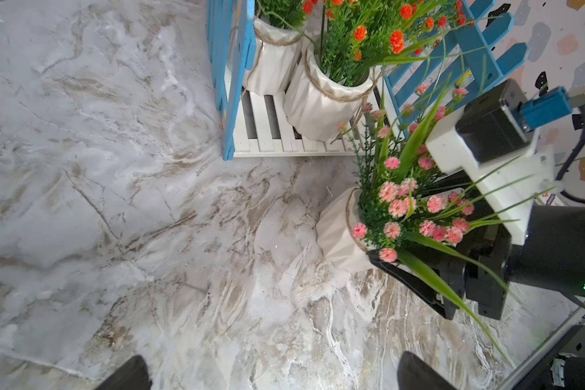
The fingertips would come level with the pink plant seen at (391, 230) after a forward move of 12.5 cm.
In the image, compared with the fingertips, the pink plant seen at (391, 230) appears higher.
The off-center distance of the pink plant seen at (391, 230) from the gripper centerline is 10.0 cm to the right.
